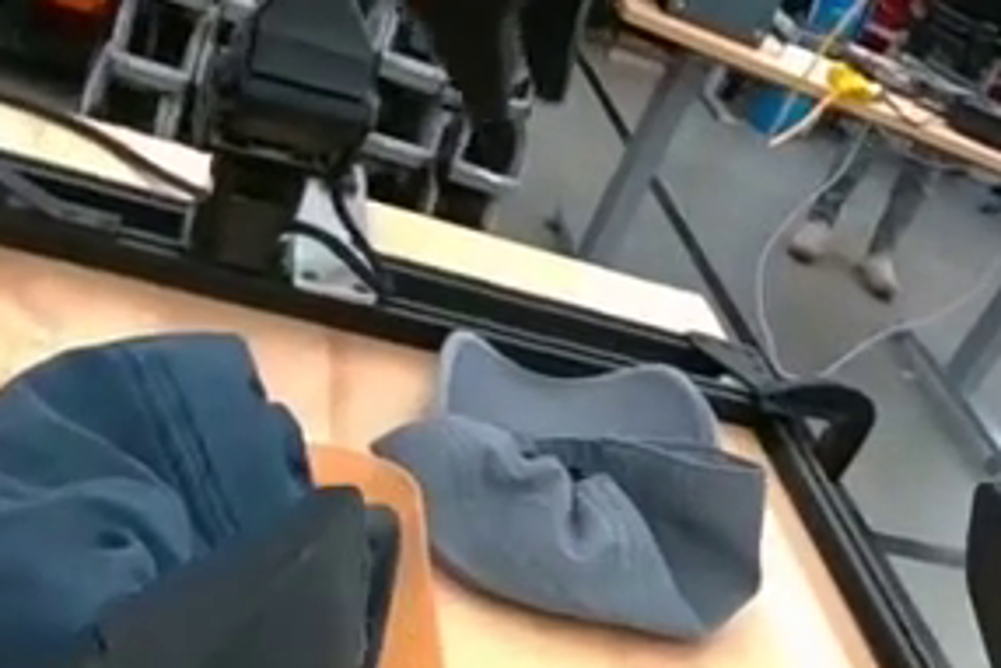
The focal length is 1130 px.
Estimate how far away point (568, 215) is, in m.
3.17
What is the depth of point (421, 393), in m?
0.65
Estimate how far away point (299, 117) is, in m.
0.60
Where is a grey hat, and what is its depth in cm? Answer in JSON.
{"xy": [596, 508], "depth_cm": 56.8}
